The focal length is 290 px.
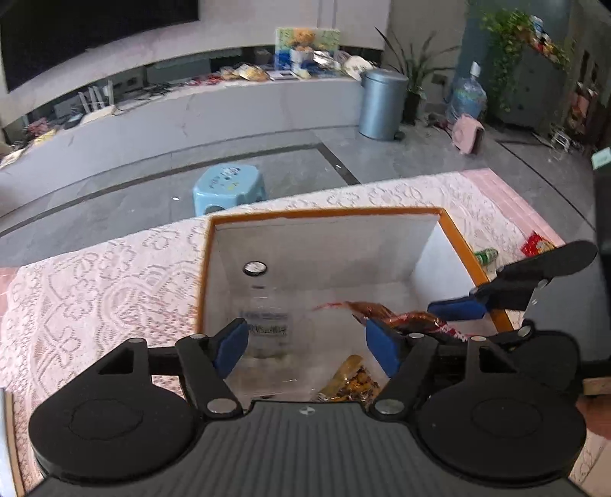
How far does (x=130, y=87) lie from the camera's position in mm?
1164

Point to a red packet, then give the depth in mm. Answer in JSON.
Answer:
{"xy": [536, 243], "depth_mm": 369}

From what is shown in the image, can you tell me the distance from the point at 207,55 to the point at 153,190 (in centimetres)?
87.5

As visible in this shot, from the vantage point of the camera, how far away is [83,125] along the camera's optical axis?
3.284 feet

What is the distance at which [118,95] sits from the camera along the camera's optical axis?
3.753 feet

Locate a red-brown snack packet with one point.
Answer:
(396, 315)

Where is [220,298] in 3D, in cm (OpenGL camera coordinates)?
(-7.2, -3.6, -23.2)

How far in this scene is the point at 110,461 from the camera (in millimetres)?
36

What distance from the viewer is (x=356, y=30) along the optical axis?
137.5 cm

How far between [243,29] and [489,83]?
2182 millimetres

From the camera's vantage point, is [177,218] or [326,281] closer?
[326,281]

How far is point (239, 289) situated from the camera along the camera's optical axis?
0.293m

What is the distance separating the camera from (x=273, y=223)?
23.5 cm

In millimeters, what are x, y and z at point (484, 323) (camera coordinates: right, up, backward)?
(142, -54, -189)

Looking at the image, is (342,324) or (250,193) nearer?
(342,324)

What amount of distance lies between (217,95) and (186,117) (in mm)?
193

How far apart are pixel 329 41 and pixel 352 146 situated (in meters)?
0.724

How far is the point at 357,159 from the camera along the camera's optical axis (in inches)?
52.58

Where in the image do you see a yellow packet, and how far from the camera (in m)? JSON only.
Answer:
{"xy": [351, 379], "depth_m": 0.228}

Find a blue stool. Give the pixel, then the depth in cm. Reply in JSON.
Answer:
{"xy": [229, 187], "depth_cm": 88.0}

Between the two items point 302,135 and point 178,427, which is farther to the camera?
point 302,135

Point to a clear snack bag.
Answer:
(267, 325)

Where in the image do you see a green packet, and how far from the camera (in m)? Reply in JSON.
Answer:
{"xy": [484, 255], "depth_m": 0.343}
